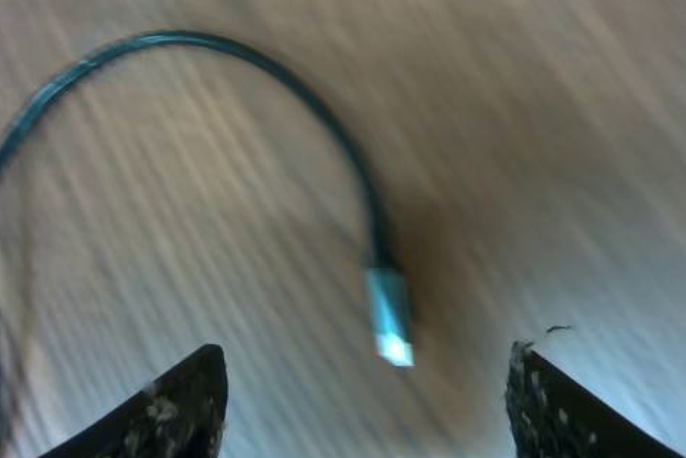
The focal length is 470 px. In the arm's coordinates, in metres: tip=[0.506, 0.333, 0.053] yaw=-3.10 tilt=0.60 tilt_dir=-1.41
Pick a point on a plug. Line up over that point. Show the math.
Plug: pixel (387, 288)
Spot straight below the gripper: (379, 337)
Offset right in the image ≈ 0.003 m
Offset up in the image ≈ 0.015 m
Image right, in the arm's axes = (cos(yaw), sin(yaw)) = (cos(-3.10), sin(-3.10)) = (-0.999, -0.042)
Image up, in the arm's axes = (-sin(yaw), cos(yaw)) = (0.042, -0.999)
Move = offset right × image right + offset up × image up = 0.003 × (-0.999, -0.042) + 0.015 × (0.042, -0.999) = (-0.002, -0.015) m
Goal = tip + move = (0.506, 0.333) + (-0.002, -0.015) = (0.504, 0.318) m
Length of the move = √((-0.002)² + (-0.015)²) = 0.015 m
Lined up before moving (within 0.02 m)? 0.015 < 0.02, so yes
